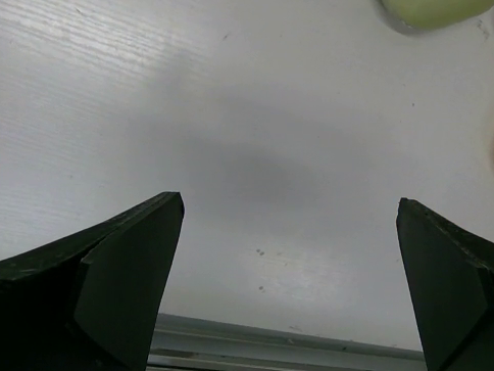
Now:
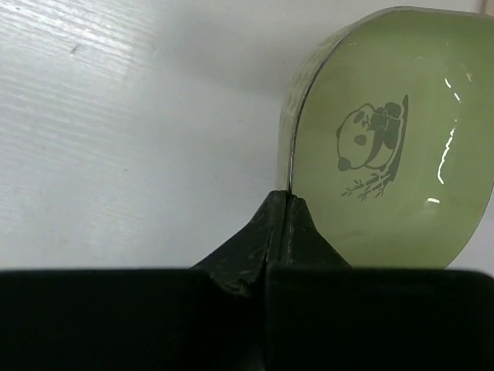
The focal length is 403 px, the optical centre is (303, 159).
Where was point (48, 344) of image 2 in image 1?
on the gripper
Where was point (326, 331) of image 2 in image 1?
on the gripper
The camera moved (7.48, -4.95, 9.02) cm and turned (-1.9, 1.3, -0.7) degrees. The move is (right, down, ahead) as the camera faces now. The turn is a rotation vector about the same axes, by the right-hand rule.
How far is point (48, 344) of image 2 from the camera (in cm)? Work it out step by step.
Same point in image 1: it moves with the camera, so can't triangulate
Depth ≈ 3.0 cm
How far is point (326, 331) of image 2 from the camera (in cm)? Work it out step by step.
Same point in image 1: it moves with the camera, so can't triangulate
Depth ≈ 3.1 cm
